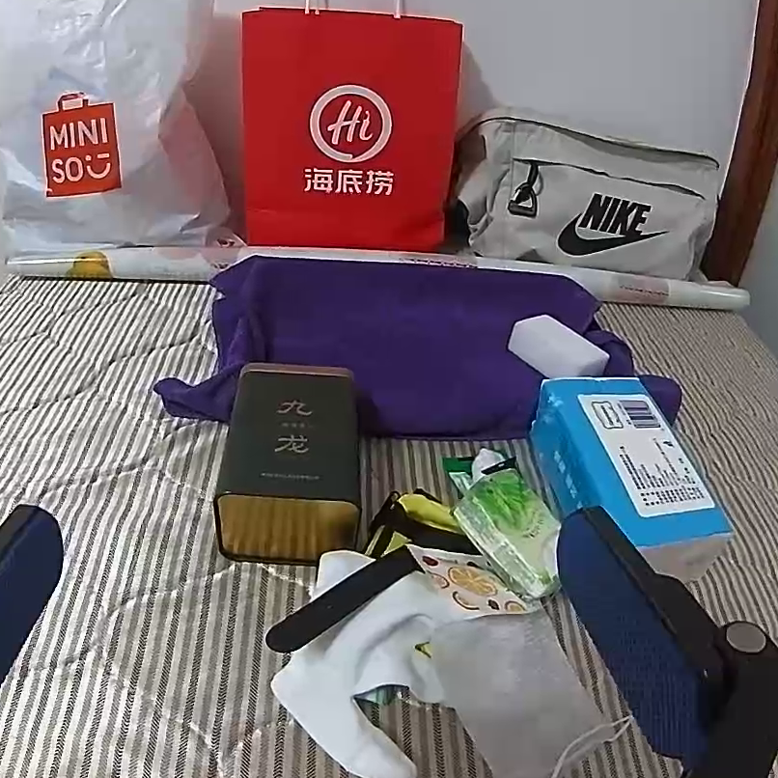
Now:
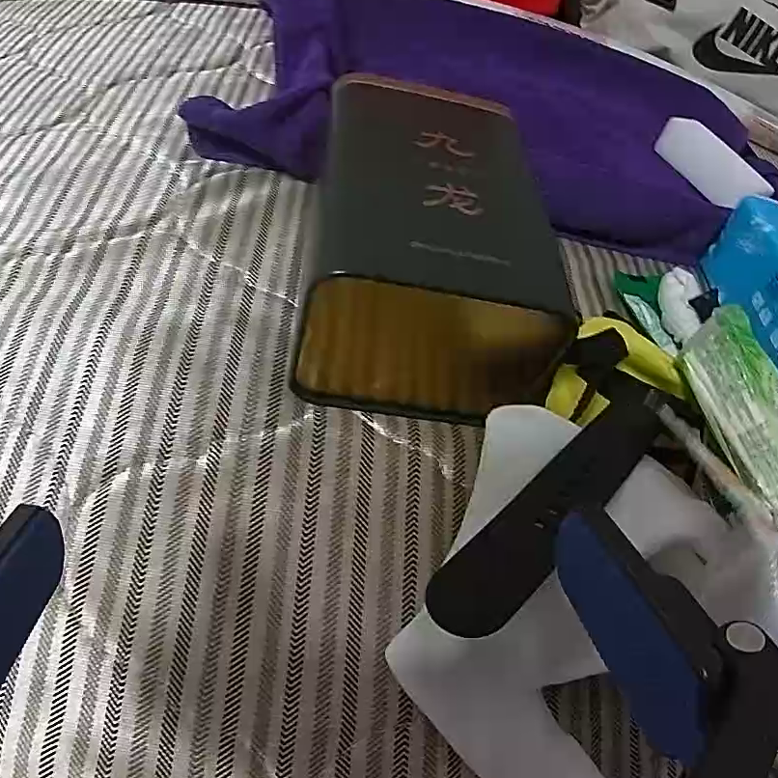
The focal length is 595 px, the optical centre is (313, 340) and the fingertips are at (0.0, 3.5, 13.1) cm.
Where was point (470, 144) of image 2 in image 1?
[312, 405]
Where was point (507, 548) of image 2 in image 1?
[306, 621]
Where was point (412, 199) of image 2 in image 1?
[270, 447]
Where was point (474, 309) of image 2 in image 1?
[300, 504]
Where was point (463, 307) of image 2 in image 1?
[294, 504]
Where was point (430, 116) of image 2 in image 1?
[292, 388]
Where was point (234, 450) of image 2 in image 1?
[191, 586]
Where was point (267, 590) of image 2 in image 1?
[208, 654]
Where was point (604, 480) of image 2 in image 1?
[377, 586]
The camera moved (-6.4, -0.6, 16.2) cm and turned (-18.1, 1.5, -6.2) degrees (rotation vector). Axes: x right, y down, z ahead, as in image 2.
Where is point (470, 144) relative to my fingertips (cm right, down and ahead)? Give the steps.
In image 1: (312, 405)
Lens distortion: large, but it has little effect on this depth
Without the rotation = (312, 405) rotated by (18.1, -1.5, 6.2) degrees = (299, 214)
Parallax in x = 299 - 470 = -171 px
Pixels from centre = 299 - 313 = -14 px
Depth = (focal length × move right - pixels from centre × move ahead) / parallax = (595 × (-6.4) - (-14) × 16.2) / (-171) = (-3808 - (-226.8)) / (-171) = -3581.2 / (-171) = 20.9 cm
Right of the camera ≈ 5.9 cm
Down from the camera ≈ -7.4 cm
From the fingertips = (right, down, depth) - fingertips = (5.9, -7.4, 20.9) - (0.0, 3.5, 13.1) = (5.9, -10.9, 7.8) cm
Between the fingers? no
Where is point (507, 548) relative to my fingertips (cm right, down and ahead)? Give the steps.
In image 1: (306, 621)
Lens distortion: too large to triangulate
Estimated depth ≈ 12.9 cm
Right of the camera ≈ 4.6 cm
Down from the camera ≈ 4.9 cm
From the fingertips = (right, down, depth) - fingertips = (4.6, 4.9, 12.9) - (0.0, 3.5, 13.1) = (4.6, 1.4, -0.2) cm
Between the fingers? maybe
